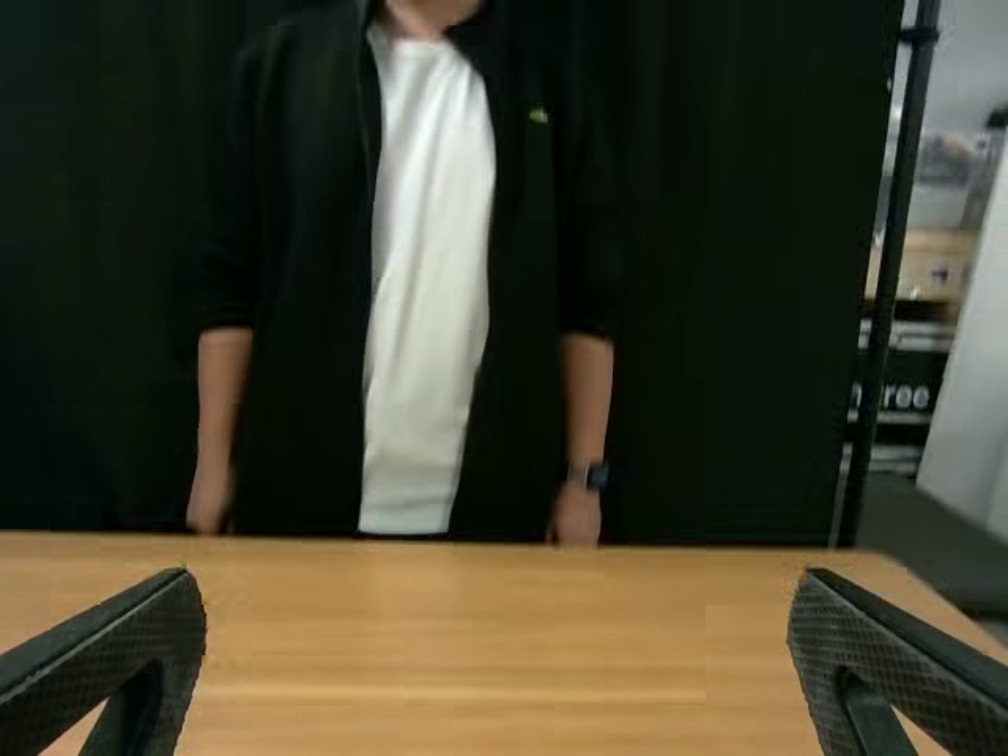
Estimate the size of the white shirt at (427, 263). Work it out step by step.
Actual size ≈ 57.1 cm
Opposite edges: (423, 533), (432, 41)
Size in the image = sqrt((432 - 423)^2 + (533 - 41)^2) = 492 px
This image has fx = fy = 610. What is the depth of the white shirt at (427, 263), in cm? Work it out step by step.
Depth = focal length * actual size / size in the image = 610 * 57.1 / 492 = 70.8 cm
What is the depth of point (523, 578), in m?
0.618
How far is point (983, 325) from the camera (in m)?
1.876
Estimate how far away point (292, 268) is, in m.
0.685
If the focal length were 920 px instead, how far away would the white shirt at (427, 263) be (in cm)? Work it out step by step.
Depth = focal length * actual size / size in the image = 920 * 57.1 / 492 = 106.8 cm
